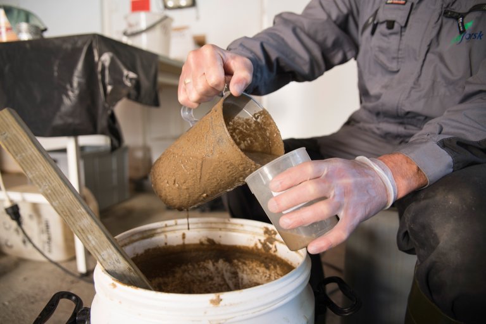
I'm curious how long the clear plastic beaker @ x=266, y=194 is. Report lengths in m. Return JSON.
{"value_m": 0.125}
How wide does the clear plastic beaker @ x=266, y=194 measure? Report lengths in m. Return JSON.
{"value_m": 0.084}
